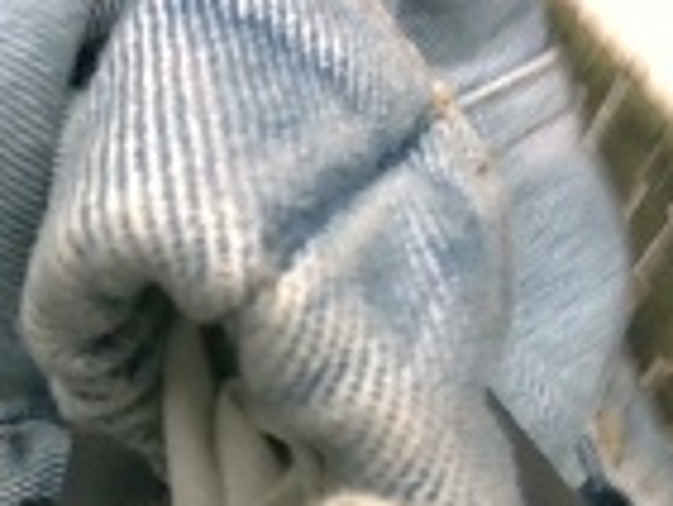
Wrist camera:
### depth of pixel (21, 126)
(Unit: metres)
0.108m

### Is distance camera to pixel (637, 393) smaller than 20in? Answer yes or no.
Yes

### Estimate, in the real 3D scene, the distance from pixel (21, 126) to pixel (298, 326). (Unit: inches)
1.9in

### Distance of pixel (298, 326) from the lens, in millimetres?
74mm

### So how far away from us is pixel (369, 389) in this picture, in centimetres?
7.4cm

